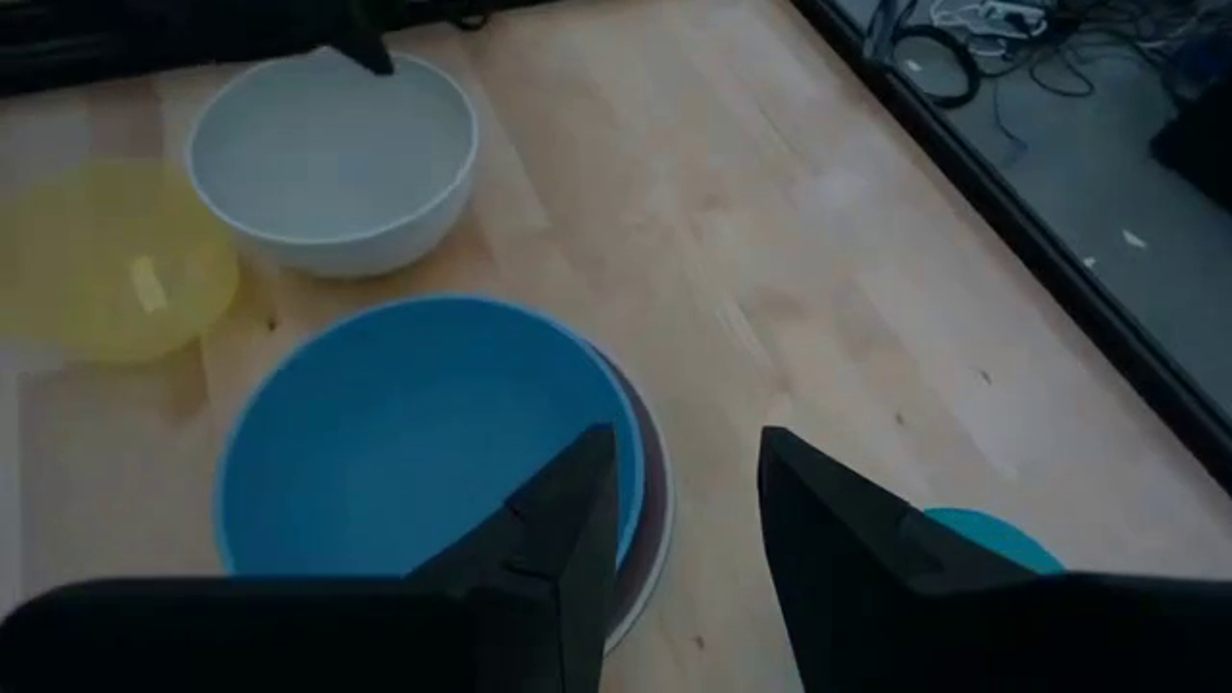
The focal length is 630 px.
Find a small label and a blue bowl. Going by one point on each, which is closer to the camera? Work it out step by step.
Small label: at (147, 287), depth ≈ 36.1 cm
Blue bowl: at (420, 407), depth ≈ 28.2 cm
Depths: 28.2 < 36.1
Closer to the camera: blue bowl
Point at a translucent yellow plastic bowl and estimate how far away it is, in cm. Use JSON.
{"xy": [118, 256], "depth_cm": 37.0}
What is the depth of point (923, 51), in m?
1.794
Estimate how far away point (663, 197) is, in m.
0.440
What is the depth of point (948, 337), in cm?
40.4
